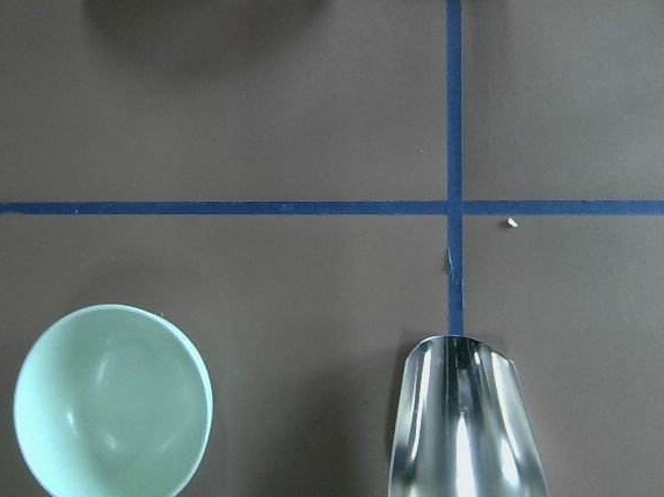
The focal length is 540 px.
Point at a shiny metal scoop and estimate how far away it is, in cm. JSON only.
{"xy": [464, 441], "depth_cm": 34.2}
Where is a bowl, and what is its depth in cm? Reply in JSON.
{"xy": [114, 407], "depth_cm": 39.7}
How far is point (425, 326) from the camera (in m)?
0.38
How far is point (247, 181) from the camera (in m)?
0.40
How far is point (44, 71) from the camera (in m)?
0.43
